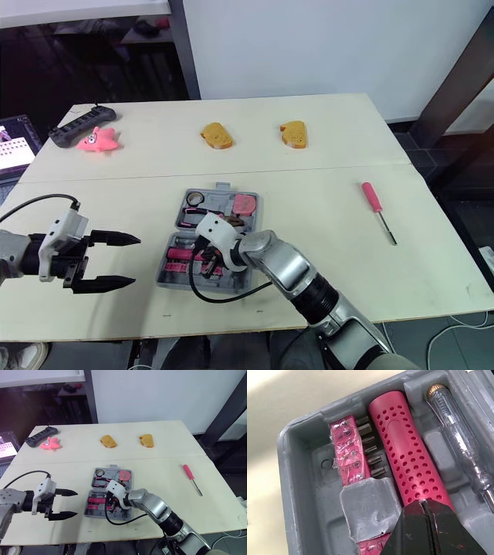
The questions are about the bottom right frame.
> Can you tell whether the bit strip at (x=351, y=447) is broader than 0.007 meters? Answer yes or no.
Yes.
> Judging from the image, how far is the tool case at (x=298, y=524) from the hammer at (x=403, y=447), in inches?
Around 2.6 inches.
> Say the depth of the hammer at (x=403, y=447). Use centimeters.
Approximately 12.1 centimeters.
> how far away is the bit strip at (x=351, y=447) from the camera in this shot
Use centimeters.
Depth: 12.9 centimeters.
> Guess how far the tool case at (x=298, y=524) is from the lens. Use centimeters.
Depth: 11.6 centimeters.
